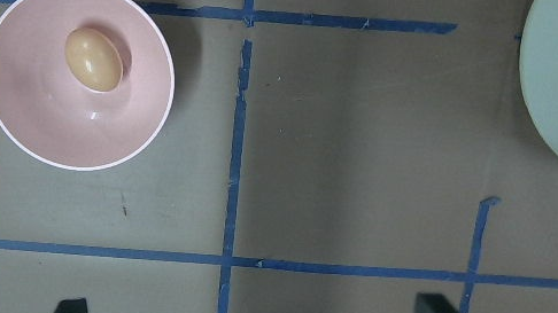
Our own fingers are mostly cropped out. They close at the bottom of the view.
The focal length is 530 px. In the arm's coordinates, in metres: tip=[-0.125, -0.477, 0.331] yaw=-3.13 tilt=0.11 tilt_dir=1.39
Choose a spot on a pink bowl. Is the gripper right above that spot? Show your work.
Pink bowl: pixel (69, 125)
Going straight down, the gripper lands at: (227, 105)
Error right in the picture ≈ -0.142 m
Error up in the picture ≈ -0.013 m
Picture right, in the arm's axes = (cos(yaw), sin(yaw)) = (cos(-3.13), sin(-3.13)) = (-1.000, -0.012)
Picture up, in the arm's axes = (-sin(yaw), cos(yaw)) = (0.012, -1.000)
Move = error right · picture right + error up · picture up = -0.142 · (-1.000, -0.012) + (-0.013) · (0.012, -1.000) = (0.142, 0.015) m
Goal = tip + move = (-0.125, -0.477) + (0.142, 0.015) = (0.017, -0.462) m
Distance to move = √(0.142² + 0.015²) = 0.143 m
Lined up (within 0.02 m)? 0.143 ≥ 0.02, so no
